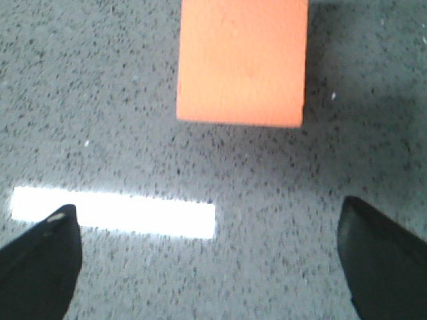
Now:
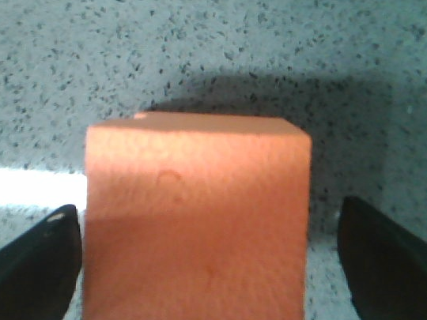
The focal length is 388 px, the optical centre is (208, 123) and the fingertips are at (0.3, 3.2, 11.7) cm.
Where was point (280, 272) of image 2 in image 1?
[289, 74]
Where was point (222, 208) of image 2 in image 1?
[256, 39]
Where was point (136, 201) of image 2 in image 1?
[208, 36]
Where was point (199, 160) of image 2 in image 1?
[244, 12]
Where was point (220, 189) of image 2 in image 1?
[256, 28]
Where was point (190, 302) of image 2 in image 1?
[238, 93]
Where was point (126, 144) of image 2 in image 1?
[204, 4]
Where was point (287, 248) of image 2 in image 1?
[293, 60]
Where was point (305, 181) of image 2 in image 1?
[304, 22]
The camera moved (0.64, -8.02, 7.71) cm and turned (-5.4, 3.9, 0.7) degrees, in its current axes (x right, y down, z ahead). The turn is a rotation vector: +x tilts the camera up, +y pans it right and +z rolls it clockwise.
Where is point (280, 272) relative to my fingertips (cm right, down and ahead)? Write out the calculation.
In image 1: (289, 74)
Lens distortion: small
Corrected for the turn = (289, 74) rotated by (5.4, -3.9, -0.7) degrees = (262, 36)
Parallax in y = 36 − 272 = -236 px
Pixels from centre = 36 − 123 = -87 px
Depth = (focal length × move down − pixels from centre × move ahead) / parallax = (388 × (-8.02) − (-87) × 7.71) / (-236) = (-3111.76 − (-670.77)) / (-236) = -2440.99 / (-236) = 10.3 cm
Right of the camera = (x − centre x) × depth / focal length = (280 − 208) × 10.3 / 388 = 1.9 cm
Down from the camera = (y − centre y) × depth / focal length = (272 − 123) × 10.3 / 388 = 4.0 cm
Offset = (right, down, depth) − fingertips = (1.9, 4.0, 10.3) − (0.3, 3.2, 11.7) = (1.6, 0.8, -1.4) cm
Between the fingers? yes
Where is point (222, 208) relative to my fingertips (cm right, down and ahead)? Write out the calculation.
In image 1: (256, 39)
Lens distortion: small
Corrected for the turn = (256, 39) rotated by (5.4, -3.9, -0.7) degrees = (229, 0)
Parallax in y = 0 − 208 = -208 px
Pixels from centre = 0 − 123 = -123 px
Depth = (focal length × move down − pixels from centre × move ahead) / parallax = (388 × (-8.02) − (-123) × 7.71) / (-208) = (-3111.76 − (-948.33)) / (-208) = -2163.43 / (-208) = 10.4 cm
Right of the camera = (x − centre x) × depth / focal length = (222 − 208) × 10.4 / 388 = 0.4 cm
Down from the camera = (y − centre y) × depth / focal length = (208 − 123) × 10.4 / 388 = 2.3 cm
Offset = (right, down, depth) − fingertips = (0.4, 2.3, 10.4) − (0.3, 3.2, 11.7) = (0.1, -0.9, -1.3) cm
Between the fingers? maybe
